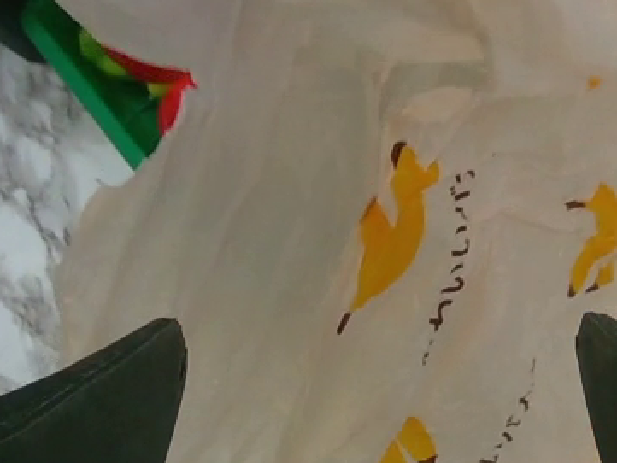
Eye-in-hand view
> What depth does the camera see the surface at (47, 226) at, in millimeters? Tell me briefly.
The estimated depth of the surface at (47, 226) from the camera is 485 millimeters.
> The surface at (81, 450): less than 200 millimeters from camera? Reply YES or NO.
YES
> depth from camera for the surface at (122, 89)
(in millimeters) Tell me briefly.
Relative to the camera, the surface at (122, 89) sits at a depth of 468 millimeters.
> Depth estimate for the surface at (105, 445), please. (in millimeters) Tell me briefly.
Along the camera's viewing axis, the surface at (105, 445) is 114 millimeters out.
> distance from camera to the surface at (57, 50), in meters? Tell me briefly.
Relative to the camera, the surface at (57, 50) sits at a depth of 0.444 meters.
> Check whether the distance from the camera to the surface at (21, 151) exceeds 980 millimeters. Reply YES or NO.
NO
